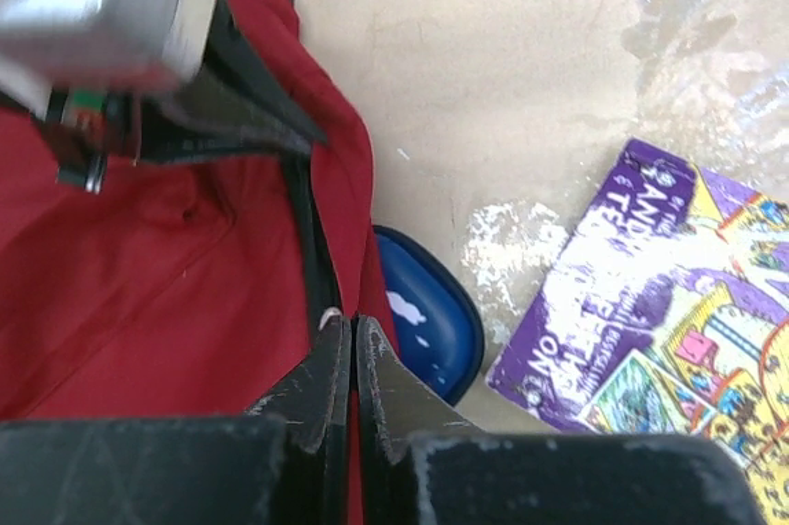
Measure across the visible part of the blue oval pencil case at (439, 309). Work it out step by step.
True span ≈ 3.7 cm
Endpoints: (393, 319), (472, 303)
Apparent span = √((472 − 393)² + (319 − 303)²) = 81 px
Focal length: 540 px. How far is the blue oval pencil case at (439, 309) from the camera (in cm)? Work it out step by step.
Depth = focal length × true span / apparent span = 540 × 3.7 / 81 = 24.7 cm
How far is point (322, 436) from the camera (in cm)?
6.8
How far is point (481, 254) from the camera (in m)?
0.28
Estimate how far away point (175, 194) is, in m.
0.26
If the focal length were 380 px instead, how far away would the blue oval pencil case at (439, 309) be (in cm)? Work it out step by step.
Depth = focal length × true span / apparent span = 380 × 3.7 / 81 = 17.4 cm
